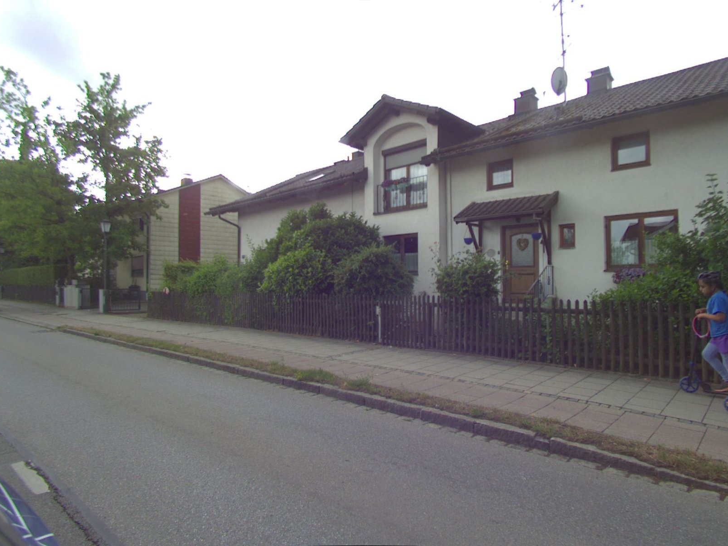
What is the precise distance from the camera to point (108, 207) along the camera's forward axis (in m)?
25.6

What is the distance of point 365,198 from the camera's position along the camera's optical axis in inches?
606

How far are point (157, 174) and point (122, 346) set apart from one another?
20341 mm

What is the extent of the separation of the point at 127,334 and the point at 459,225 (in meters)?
9.79

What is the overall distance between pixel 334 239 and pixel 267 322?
2899 millimetres

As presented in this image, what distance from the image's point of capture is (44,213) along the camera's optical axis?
22.5 meters

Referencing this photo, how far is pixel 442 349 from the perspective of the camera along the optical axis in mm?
10065

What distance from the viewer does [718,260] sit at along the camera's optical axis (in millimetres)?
5815

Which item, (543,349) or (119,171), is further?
(119,171)

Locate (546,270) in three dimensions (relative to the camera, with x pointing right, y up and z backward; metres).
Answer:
(4.51, 0.05, -11.17)

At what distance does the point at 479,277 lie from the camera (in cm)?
807

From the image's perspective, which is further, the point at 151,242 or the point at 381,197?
the point at 151,242

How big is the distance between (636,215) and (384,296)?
5.99m

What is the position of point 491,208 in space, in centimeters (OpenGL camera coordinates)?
(332, 163, -1178)

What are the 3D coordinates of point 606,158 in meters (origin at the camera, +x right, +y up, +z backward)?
(5.68, 2.61, -10.58)

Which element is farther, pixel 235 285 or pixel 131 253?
pixel 131 253

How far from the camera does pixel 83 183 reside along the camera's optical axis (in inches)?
965

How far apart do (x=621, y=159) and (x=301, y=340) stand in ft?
27.8

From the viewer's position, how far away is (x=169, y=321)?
16.1 meters

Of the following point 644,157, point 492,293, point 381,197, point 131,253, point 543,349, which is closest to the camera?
point 543,349

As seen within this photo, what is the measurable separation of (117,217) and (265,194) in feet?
44.2

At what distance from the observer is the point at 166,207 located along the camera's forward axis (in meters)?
26.2

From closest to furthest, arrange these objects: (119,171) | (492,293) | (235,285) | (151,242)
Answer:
(492,293) → (235,285) → (119,171) → (151,242)
